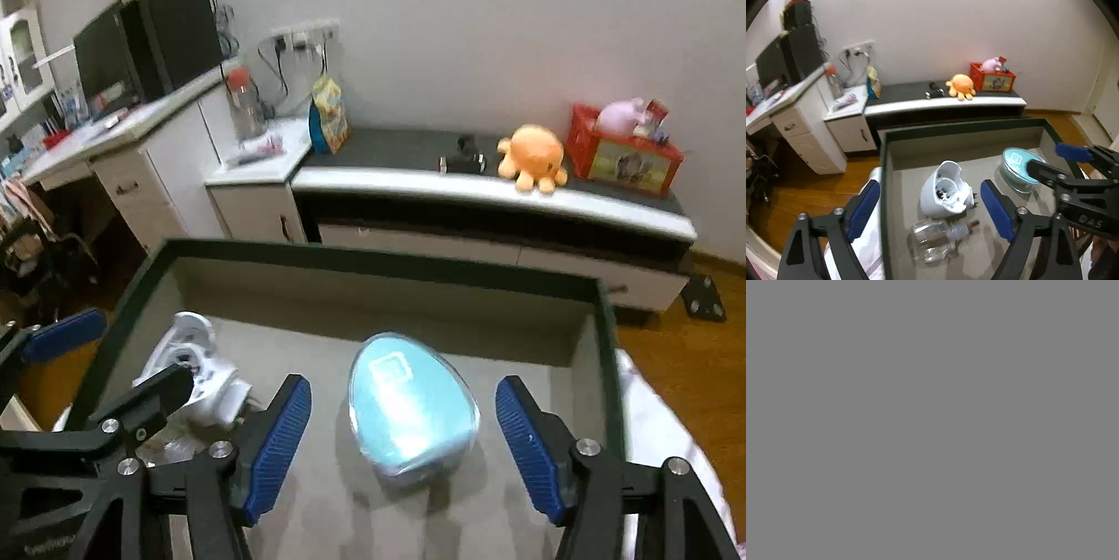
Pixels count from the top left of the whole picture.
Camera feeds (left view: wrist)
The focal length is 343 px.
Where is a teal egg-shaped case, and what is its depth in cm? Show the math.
Location: (414, 409)
Edge pixels: (352, 430), (459, 375)
Apparent size = √((459 − 352)² + (430 − 375)²) = 120 px
Physical size ≈ 5.5 cm
Distance = focal length × physical size / apparent size = 343 × 5.5 / 120 = 15.7 cm
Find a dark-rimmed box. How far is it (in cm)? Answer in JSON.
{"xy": [602, 298], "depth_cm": 14.9}
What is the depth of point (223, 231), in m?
1.011
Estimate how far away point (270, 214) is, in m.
0.938
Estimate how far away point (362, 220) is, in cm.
92.8
